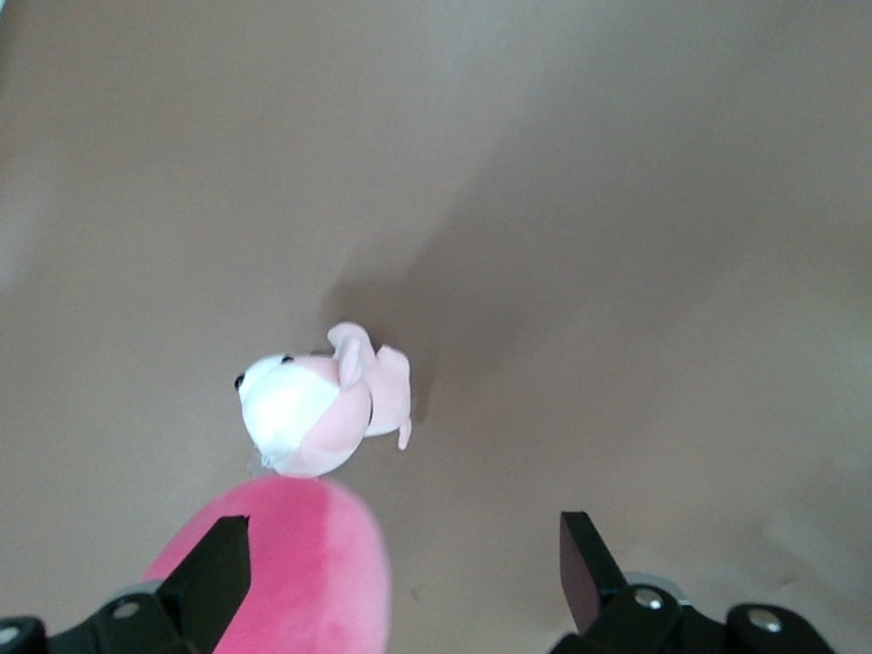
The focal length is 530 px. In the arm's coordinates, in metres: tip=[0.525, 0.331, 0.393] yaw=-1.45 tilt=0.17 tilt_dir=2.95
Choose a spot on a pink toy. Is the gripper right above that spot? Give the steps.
Pink toy: pixel (309, 408)
Where the gripper would land: (444, 280)
Error right in the picture ≈ -0.102 m
Error up in the picture ≈ -0.071 m
Picture right, in the arm's axes = (cos(yaw), sin(yaw)) = (cos(-1.45), sin(-1.45)) = (0.121, -0.993)
Picture up, in the arm's axes = (-sin(yaw), cos(yaw)) = (0.993, 0.121)
Move = error right × picture right + error up × picture up = -0.102 × (0.121, -0.993) + (-0.071) × (0.993, 0.121) = (-0.083, 0.093) m
Goal = tip + move = (0.525, 0.331) + (-0.083, 0.093) = (0.442, 0.424) m
Length of the move = √((-0.083)² + 0.093²) = 0.125 m
Lined up (within 0.02 m)? 0.125 ≥ 0.02, so no
